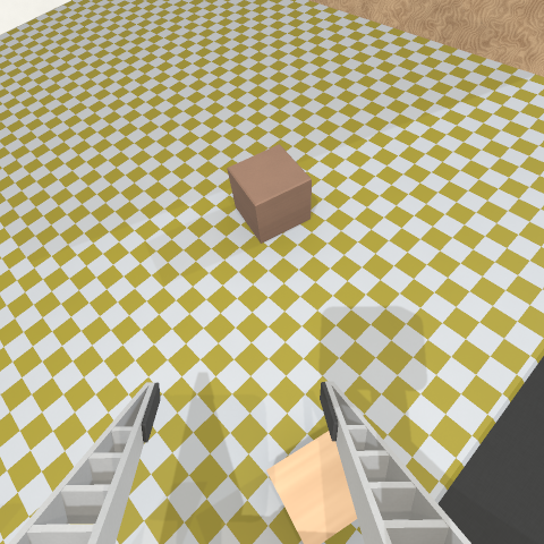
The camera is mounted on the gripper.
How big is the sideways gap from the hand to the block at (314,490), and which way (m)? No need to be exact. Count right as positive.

0.03

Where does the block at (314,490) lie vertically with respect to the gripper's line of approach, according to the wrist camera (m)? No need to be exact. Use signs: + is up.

-0.03

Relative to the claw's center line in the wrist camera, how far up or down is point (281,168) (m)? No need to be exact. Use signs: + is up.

0.07

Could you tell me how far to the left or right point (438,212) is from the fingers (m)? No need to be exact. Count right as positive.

0.12

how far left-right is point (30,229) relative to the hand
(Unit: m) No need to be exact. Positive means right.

-0.15

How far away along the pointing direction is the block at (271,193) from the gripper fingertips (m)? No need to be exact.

0.09

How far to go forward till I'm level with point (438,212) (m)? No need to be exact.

0.11

